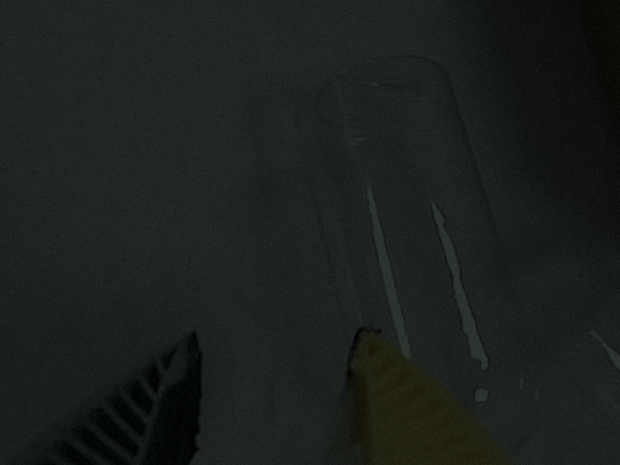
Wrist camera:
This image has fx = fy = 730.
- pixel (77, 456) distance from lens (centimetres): 10
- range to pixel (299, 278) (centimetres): 20
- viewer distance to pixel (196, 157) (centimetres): 22
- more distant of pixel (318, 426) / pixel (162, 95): pixel (162, 95)
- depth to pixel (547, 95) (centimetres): 22
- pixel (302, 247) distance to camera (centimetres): 21
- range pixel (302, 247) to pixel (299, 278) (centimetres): 1
